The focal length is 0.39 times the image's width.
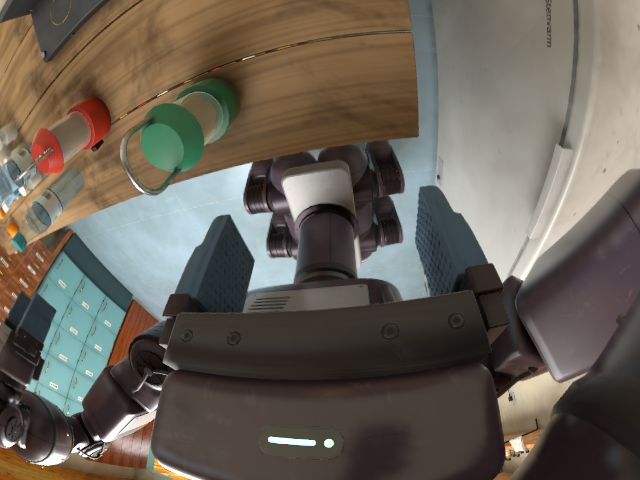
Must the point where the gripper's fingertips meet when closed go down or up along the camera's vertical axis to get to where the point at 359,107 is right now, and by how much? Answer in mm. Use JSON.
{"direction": "up", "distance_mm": 164}

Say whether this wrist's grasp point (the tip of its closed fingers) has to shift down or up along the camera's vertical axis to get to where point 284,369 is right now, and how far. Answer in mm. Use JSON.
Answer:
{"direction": "down", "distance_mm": 39}

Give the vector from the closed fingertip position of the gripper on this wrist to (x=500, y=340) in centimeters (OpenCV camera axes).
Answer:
(17.1, 10.4, 5.6)

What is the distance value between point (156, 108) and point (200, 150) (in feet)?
0.206

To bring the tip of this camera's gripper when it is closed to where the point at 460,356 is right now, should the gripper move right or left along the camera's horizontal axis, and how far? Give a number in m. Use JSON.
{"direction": "right", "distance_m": 0.030}

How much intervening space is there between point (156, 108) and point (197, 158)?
0.219ft

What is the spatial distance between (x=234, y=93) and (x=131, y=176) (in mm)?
182

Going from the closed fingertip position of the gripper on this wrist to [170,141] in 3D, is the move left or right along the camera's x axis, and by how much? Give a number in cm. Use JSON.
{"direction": "left", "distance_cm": 13.9}

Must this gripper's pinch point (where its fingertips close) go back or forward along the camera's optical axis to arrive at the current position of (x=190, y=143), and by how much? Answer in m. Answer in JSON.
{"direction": "forward", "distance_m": 0.067}

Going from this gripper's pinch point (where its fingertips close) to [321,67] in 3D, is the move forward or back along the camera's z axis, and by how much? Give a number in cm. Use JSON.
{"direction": "forward", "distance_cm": 12.5}

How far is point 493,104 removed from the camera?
1.762 feet

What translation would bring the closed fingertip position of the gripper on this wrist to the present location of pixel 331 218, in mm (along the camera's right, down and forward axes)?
(28, -52, 552)

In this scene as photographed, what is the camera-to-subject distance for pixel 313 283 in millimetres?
444

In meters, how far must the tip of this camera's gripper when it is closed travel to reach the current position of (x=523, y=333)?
0.198

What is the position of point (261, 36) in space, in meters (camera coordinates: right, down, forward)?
(-0.069, -0.241, 0.226)

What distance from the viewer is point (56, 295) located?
1.334m

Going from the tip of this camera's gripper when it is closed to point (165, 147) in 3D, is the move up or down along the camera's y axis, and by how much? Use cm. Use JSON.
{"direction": "up", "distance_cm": 7.9}

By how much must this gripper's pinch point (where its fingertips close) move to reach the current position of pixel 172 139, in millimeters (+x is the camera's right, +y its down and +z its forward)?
(-136, -84, 57)

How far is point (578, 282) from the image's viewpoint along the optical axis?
0.110 m

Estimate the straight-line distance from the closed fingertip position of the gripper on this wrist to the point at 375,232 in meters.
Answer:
0.748
